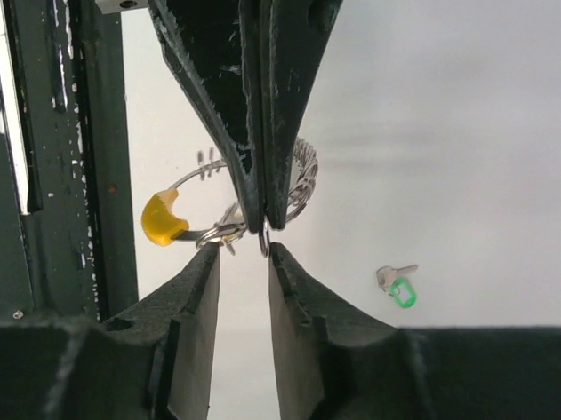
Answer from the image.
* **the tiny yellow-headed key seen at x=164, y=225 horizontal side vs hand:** left
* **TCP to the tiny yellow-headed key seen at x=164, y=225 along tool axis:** 2.5 cm
